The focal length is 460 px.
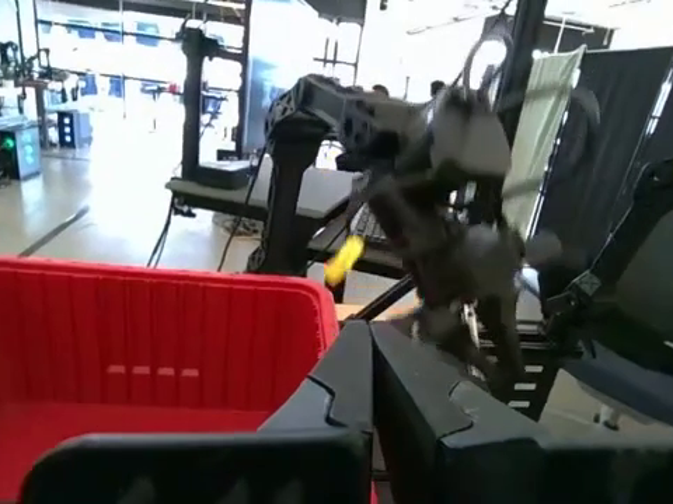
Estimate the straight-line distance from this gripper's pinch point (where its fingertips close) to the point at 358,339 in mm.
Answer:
17

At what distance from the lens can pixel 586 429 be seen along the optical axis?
1.85 metres

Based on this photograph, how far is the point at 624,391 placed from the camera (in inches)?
57.55

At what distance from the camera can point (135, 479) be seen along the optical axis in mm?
35

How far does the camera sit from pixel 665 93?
8.879ft

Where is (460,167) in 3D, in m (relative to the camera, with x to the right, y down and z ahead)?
(0.089, -0.061, 0.328)

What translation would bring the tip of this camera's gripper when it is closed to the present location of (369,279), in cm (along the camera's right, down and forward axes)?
(7.5, 4.9, 104.2)

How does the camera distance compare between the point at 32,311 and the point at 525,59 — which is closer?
the point at 32,311

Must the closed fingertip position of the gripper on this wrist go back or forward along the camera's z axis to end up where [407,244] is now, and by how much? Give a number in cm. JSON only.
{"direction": "forward", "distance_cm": 27.4}

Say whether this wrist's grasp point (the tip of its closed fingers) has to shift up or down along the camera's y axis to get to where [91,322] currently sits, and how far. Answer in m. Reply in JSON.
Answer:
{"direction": "down", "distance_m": 0.067}

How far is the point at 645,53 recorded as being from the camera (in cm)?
292.0

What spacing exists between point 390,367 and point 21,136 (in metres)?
5.26

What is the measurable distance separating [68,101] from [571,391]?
5.42 metres

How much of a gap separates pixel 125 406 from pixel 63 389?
0.08 metres

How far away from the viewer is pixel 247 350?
595 mm

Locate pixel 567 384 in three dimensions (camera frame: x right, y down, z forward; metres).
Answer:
(1.074, 0.618, 2.118)

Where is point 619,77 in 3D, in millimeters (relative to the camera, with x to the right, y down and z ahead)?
(1904, -1177, 3083)

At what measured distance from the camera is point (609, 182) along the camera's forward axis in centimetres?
297.3

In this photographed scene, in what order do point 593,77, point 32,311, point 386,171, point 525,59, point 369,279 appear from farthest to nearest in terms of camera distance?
point 593,77 > point 369,279 > point 525,59 > point 32,311 > point 386,171

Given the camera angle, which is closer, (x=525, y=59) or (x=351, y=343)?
(x=351, y=343)

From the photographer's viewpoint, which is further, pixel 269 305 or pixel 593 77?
pixel 593 77

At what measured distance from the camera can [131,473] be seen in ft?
0.12

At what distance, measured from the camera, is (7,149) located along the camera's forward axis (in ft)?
13.64

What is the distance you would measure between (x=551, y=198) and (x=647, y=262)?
182.2 centimetres

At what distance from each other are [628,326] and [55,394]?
6.125 ft

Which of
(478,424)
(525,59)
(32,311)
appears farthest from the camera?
(525,59)

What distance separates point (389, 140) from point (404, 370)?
1.096 feet
